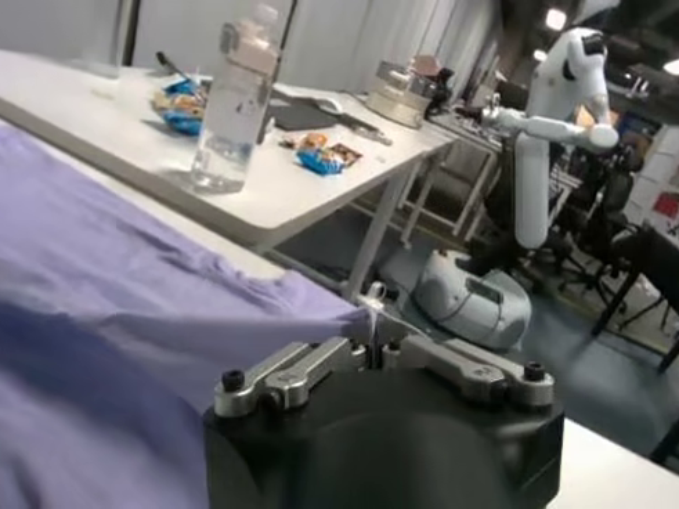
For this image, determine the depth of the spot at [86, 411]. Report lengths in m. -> 0.26
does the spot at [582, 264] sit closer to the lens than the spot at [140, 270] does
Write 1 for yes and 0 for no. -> 0
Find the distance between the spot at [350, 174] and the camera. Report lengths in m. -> 0.93
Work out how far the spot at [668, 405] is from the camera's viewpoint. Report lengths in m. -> 2.25
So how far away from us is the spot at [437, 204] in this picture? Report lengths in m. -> 4.07
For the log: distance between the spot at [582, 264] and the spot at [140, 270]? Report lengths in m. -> 3.97
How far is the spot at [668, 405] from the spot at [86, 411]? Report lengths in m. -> 2.83
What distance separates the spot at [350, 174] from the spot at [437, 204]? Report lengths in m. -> 3.27
